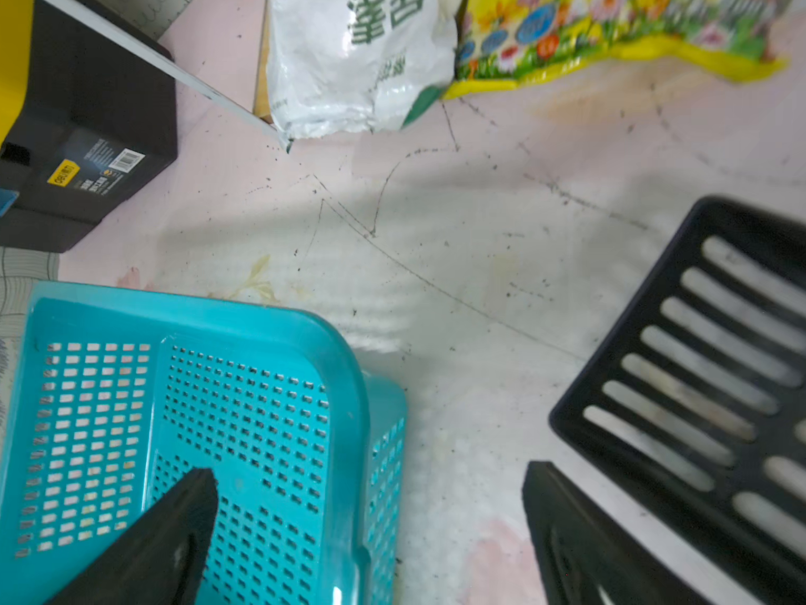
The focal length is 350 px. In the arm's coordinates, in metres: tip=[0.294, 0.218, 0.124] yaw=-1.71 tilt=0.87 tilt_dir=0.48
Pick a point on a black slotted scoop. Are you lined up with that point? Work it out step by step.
Black slotted scoop: at (716, 406)
Going straight down, the gripper lands at: (488, 426)
Error right in the image: about 0.088 m
Error up in the image: about 0.016 m
Image right, in the arm's axes = (cos(yaw), sin(yaw)) = (cos(-1.71), sin(-1.71)) = (-0.139, -0.990)
Image up, in the arm's axes = (-sin(yaw), cos(yaw)) = (0.990, -0.139)
Move = error right * image right + error up * image up = 0.088 * (-0.139, -0.990) + 0.016 * (0.990, -0.139) = (0.004, -0.089) m
Target = tip + move = (0.294, 0.218) + (0.004, -0.089) = (0.298, 0.129) m
Distance to move = sqrt(0.004^2 + (-0.089)^2) = 0.089 m
Lined up (within 0.02 m)? 0.089 >= 0.02, so no
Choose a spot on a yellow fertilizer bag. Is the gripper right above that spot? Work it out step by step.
Yellow fertilizer bag: at (541, 22)
Going straight down, the gripper lands at: (488, 426)
Error right in the image: about 0.049 m
Error up in the image: about 0.141 m
Image right, in the arm's axes = (cos(yaw), sin(yaw)) = (cos(-1.71), sin(-1.71)) = (-0.139, -0.990)
Image up, in the arm's axes = (-sin(yaw), cos(yaw)) = (0.990, -0.139)
Move = error right * image right + error up * image up = 0.049 * (-0.139, -0.990) + 0.141 * (0.990, -0.139) = (0.133, -0.068) m
Target = tip + move = (0.294, 0.218) + (0.133, -0.068) = (0.427, 0.150) m
Distance to move = sqrt(0.133^2 + (-0.068)^2) = 0.149 m
Lined up (within 0.02 m)? 0.149 >= 0.02, so no
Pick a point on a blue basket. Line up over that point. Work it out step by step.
Blue basket: at (162, 384)
Going straight down, the gripper lands at: (488, 426)
Error right in the image: about -0.321 m
Error up in the image: about 0.008 m
Image right, in the arm's axes = (cos(yaw), sin(yaw)) = (cos(-1.71), sin(-1.71)) = (-0.139, -0.990)
Image up, in the arm's axes = (-sin(yaw), cos(yaw)) = (0.990, -0.139)
Move = error right * image right + error up * image up = -0.321 * (-0.139, -0.990) + 0.008 * (0.990, -0.139) = (0.053, 0.317) m
Target = tip + move = (0.294, 0.218) + (0.053, 0.317) = (0.347, 0.535) m
Distance to move = sqrt(0.053^2 + 0.317^2) = 0.321 m
Lined up before moving (within 0.02 m)? 0.321 >= 0.02, so no
